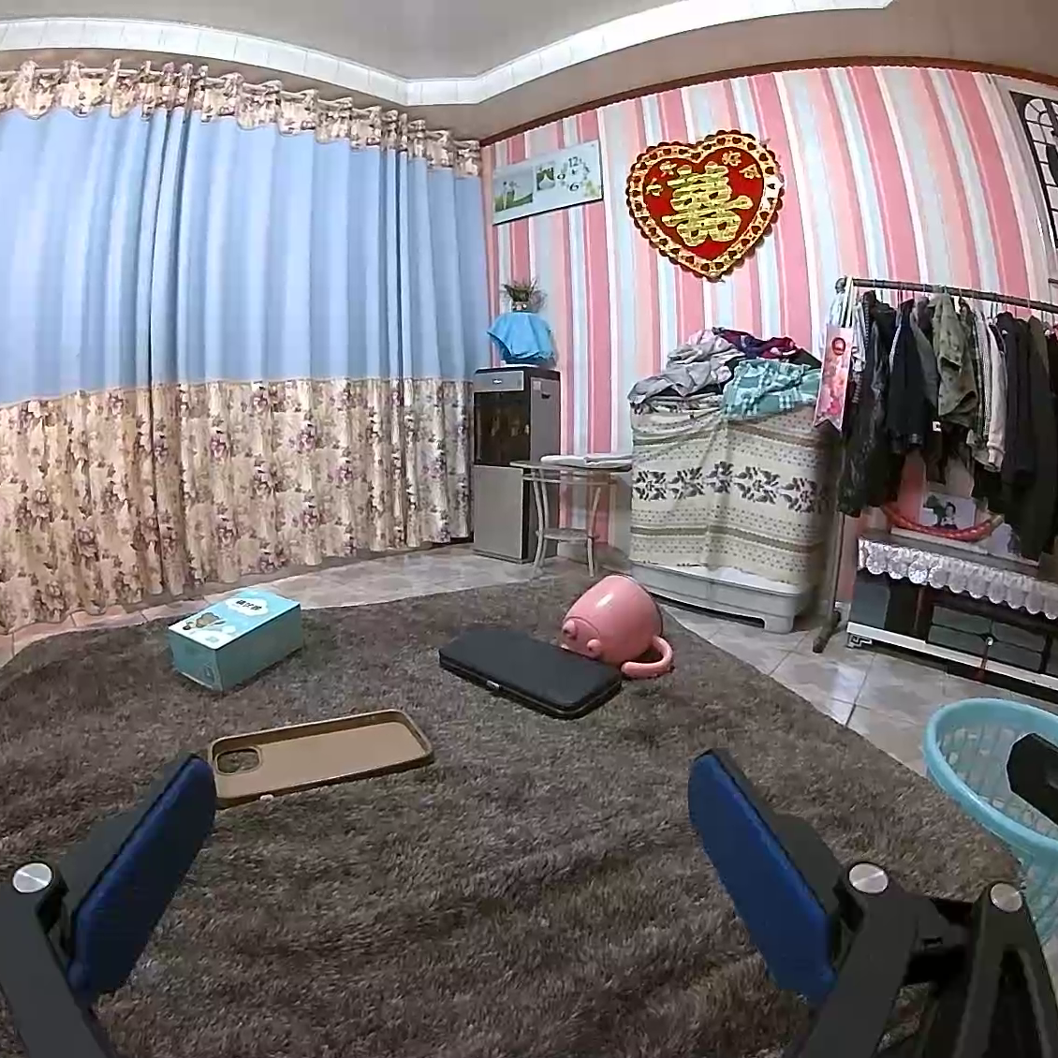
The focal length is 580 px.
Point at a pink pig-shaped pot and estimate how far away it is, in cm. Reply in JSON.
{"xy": [612, 623], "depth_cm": 48.0}
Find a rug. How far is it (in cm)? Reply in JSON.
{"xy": [477, 977], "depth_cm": 20.4}
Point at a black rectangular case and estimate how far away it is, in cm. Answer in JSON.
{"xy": [513, 665], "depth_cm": 48.7}
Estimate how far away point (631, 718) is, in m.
0.413
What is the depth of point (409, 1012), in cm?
18.7
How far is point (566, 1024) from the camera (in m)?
0.176
